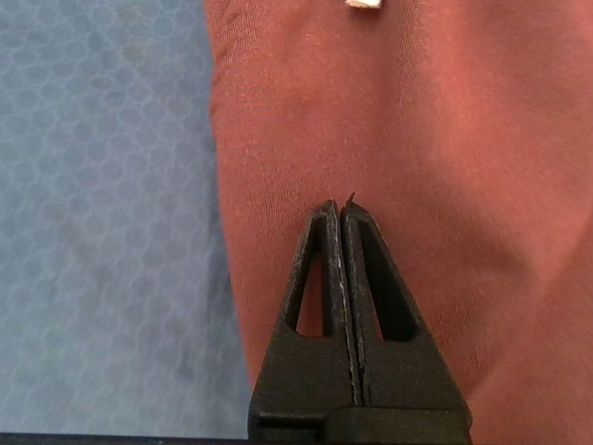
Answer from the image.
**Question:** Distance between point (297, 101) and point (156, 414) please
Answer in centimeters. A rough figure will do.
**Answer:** 11 cm

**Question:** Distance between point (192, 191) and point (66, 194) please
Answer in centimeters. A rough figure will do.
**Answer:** 4 cm

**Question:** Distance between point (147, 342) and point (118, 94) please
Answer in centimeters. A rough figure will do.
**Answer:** 8 cm

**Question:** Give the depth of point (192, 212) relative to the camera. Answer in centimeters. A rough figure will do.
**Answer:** 13 cm

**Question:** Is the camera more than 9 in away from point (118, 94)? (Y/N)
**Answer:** N

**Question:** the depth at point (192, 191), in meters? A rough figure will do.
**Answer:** 0.13 m

